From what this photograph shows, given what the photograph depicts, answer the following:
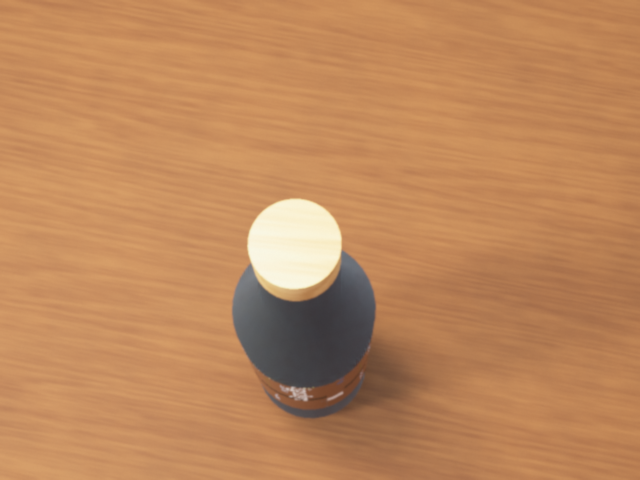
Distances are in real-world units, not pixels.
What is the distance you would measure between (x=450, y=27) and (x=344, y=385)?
0.849 ft

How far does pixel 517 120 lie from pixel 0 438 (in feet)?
1.141

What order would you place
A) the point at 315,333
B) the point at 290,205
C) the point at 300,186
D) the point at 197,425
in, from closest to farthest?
1. the point at 290,205
2. the point at 315,333
3. the point at 197,425
4. the point at 300,186

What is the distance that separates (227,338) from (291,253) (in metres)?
0.236

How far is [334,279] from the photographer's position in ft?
1.038

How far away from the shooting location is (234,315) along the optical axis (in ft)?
1.273

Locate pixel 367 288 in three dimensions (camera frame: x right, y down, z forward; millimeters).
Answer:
(19, 20, 385)

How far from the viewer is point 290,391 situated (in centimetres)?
42.0

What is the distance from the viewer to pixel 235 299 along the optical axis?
1.274 ft

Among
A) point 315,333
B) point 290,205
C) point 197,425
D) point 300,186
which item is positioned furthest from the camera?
point 300,186

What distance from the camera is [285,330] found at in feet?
1.161

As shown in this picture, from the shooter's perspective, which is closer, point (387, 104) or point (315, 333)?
point (315, 333)

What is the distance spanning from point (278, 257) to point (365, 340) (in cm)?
9.6

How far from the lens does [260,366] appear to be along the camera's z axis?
386 millimetres

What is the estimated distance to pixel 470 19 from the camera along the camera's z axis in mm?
586

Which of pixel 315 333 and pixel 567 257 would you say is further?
pixel 567 257

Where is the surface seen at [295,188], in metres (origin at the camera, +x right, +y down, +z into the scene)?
(-0.014, -0.030, 0.555)

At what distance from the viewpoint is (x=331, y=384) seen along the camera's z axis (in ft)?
1.342

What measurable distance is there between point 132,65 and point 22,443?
0.764 ft

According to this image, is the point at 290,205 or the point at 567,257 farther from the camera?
the point at 567,257

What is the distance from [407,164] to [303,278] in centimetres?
27.1

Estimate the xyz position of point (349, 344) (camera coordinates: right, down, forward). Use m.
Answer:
(0.012, 0.042, 0.375)

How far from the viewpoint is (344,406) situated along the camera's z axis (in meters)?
0.514
